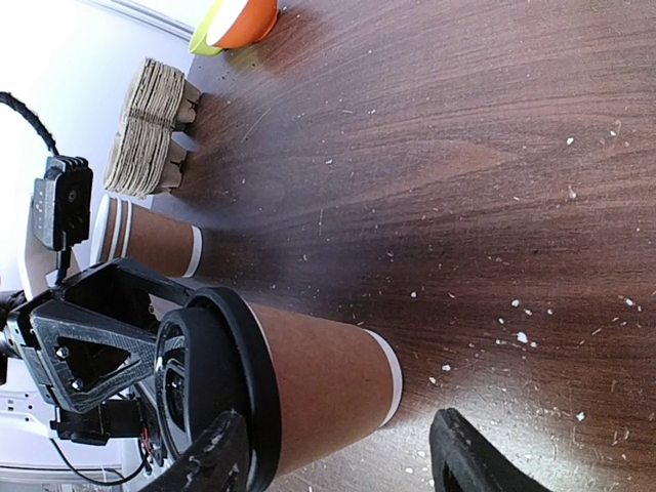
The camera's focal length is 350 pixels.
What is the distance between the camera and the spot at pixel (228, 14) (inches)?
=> 15.4
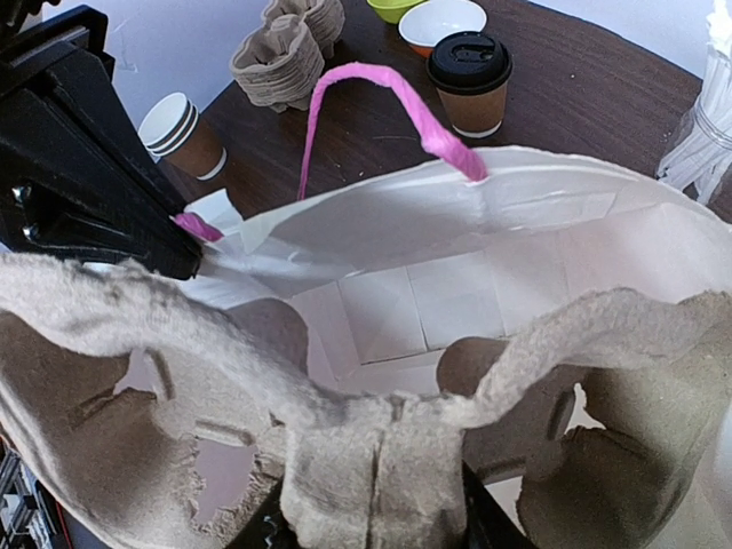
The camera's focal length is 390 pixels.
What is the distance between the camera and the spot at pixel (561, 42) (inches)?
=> 17.1
